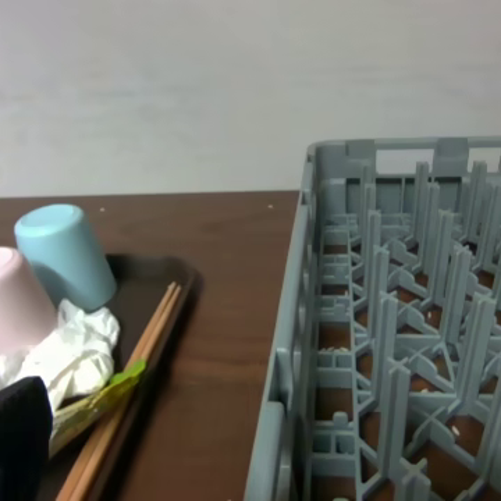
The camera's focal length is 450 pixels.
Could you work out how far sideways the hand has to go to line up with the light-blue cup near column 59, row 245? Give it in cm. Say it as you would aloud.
Left: nineteen centimetres.
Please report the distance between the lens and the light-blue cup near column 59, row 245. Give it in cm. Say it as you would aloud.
Thirty-seven centimetres.
